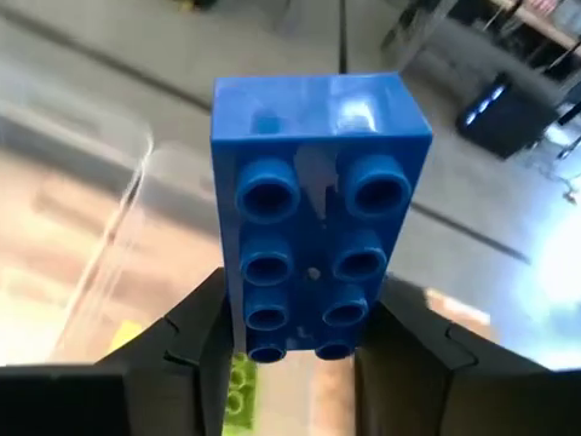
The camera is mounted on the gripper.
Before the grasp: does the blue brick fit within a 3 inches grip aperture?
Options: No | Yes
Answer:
Yes
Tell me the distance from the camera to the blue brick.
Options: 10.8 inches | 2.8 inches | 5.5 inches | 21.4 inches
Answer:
2.8 inches
